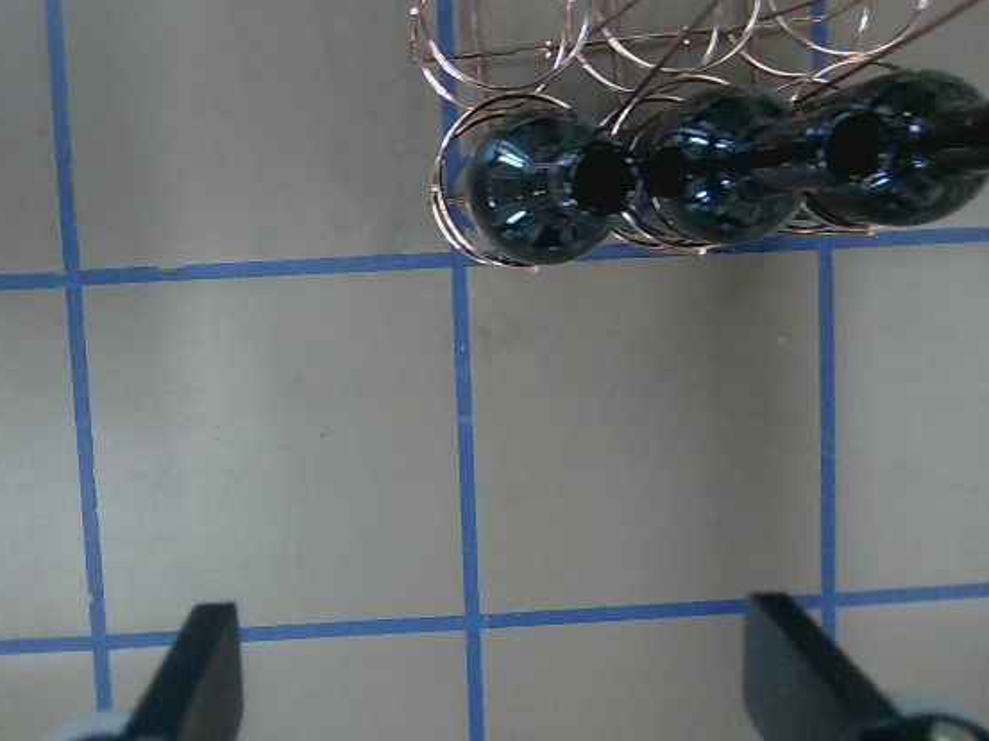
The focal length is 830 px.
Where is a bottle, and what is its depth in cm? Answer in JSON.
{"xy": [546, 181], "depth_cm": 28.8}
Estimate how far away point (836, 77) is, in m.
0.518
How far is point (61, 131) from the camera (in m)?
0.515
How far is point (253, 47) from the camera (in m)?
0.515
